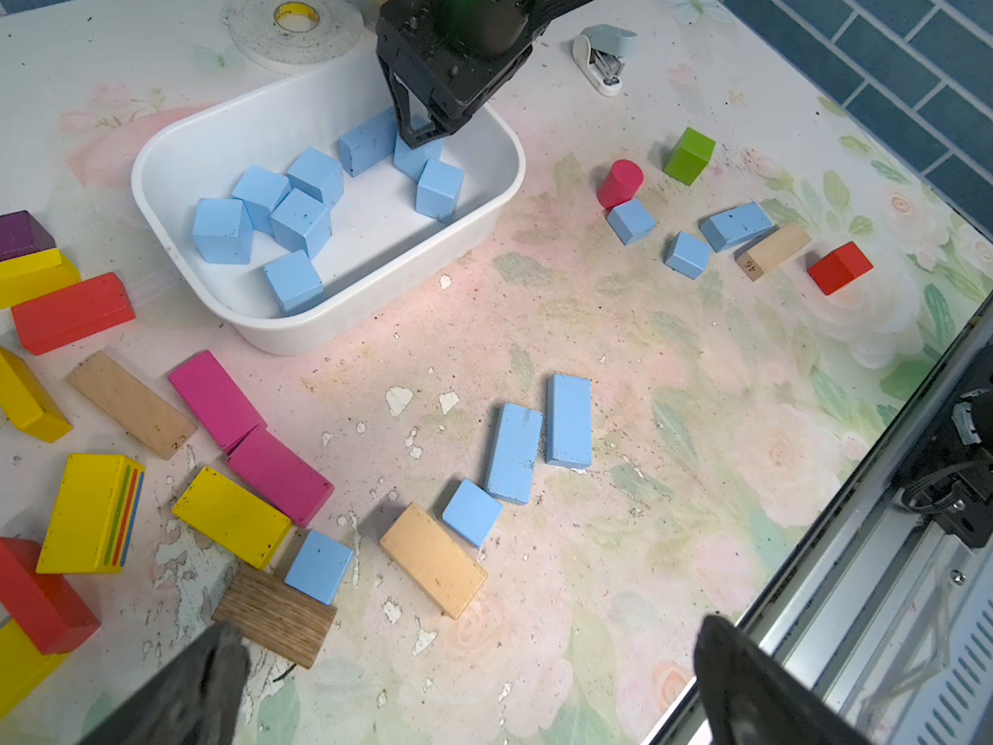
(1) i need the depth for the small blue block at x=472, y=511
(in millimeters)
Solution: That's 289 mm.
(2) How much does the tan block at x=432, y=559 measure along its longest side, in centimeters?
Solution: Roughly 5.9 cm at its longest.
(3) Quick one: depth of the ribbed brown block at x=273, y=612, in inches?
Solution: That's 9.8 in.
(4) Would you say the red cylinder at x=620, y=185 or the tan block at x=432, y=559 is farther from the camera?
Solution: The red cylinder is more distant.
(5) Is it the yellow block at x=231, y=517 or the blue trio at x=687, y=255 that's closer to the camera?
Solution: Closer: the yellow block
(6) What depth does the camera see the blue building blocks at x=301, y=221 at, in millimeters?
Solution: I'd say 323 mm.
